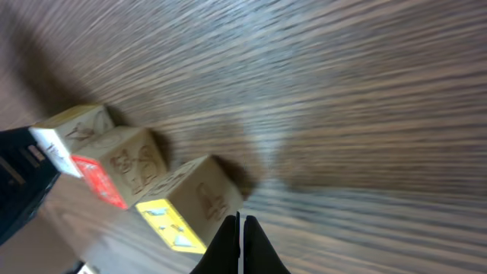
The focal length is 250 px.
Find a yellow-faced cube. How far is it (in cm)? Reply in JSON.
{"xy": [185, 206], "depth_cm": 9.4}
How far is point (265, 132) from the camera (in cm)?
8.9
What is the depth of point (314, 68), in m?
0.069
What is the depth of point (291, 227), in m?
0.111
